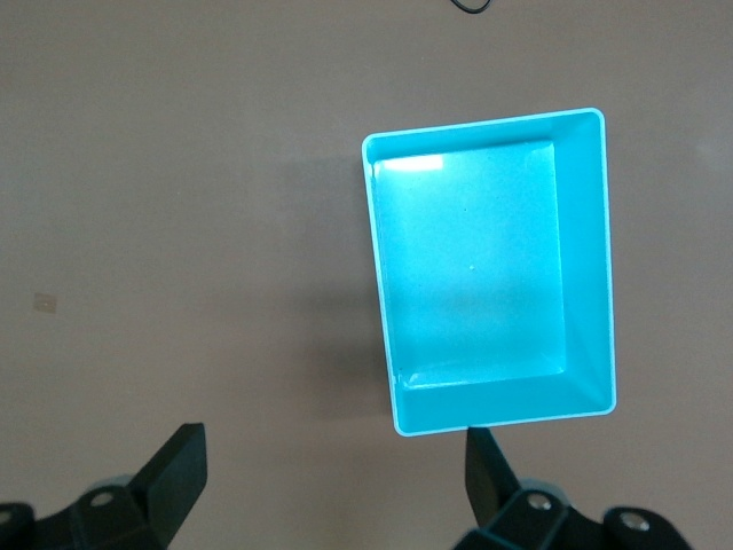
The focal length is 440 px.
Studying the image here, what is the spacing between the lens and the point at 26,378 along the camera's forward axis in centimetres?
57.4

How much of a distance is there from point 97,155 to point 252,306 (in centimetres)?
26.3

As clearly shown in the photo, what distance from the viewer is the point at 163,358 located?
1.869ft

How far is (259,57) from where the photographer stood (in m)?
0.52

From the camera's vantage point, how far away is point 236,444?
585 millimetres

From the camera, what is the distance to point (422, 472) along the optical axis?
1.929 ft

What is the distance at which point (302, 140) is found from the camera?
0.53 metres

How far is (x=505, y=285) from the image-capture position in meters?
0.55

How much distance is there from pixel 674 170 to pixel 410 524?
56.6 centimetres

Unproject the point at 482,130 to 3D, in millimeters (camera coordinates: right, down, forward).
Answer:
(117, -151, 454)

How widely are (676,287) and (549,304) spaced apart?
162 millimetres

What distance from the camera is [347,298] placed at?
559 mm

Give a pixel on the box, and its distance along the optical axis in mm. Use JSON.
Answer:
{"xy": [601, 264], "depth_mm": 463}

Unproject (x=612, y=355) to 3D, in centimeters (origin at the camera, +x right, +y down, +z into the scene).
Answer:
(25.6, 8.3, 46.4)

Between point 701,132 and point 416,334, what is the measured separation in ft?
1.39

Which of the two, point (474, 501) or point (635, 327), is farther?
point (635, 327)

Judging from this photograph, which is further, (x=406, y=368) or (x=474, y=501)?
(x=406, y=368)
